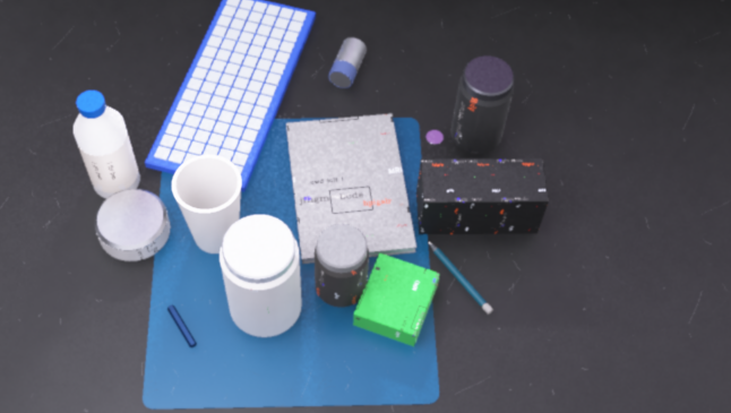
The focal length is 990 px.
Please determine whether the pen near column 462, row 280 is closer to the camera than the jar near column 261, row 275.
no
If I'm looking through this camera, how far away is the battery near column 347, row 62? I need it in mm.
1306 mm
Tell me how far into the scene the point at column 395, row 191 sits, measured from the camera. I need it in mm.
1224 mm
